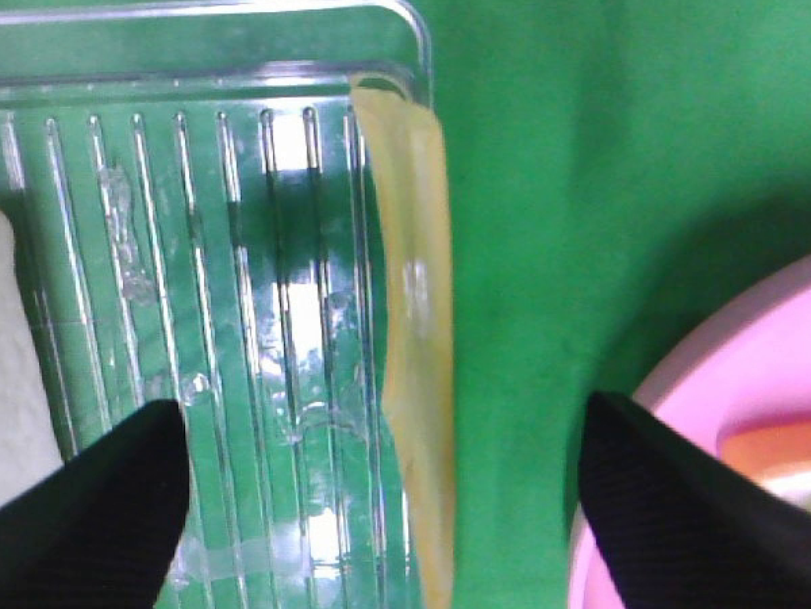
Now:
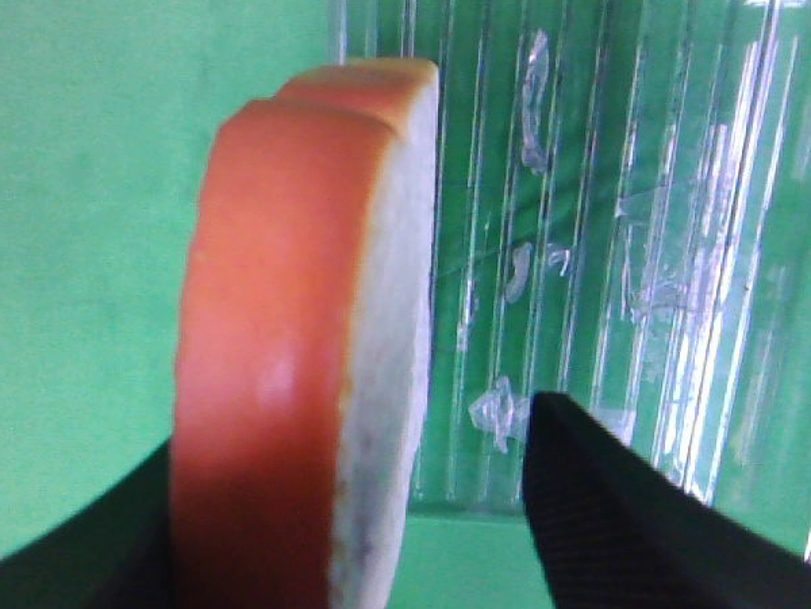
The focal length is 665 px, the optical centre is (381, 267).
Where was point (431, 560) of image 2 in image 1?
out of view
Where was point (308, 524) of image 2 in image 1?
moved
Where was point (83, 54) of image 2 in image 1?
out of view
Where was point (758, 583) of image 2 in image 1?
on the gripper
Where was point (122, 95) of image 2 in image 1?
out of view
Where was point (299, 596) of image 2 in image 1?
moved
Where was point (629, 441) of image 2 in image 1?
[313, 563]
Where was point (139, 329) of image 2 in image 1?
out of view
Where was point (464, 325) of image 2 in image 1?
hidden
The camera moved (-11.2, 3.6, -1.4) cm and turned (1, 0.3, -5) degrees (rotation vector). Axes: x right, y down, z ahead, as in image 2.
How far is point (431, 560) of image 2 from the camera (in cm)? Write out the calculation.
Same point in image 1: out of view, so can't triangulate
Depth by eye ≈ 23.8 cm
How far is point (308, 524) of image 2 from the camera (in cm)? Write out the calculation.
Same point in image 1: it moved, so can't triangulate
Depth by eye ≈ 7.2 cm
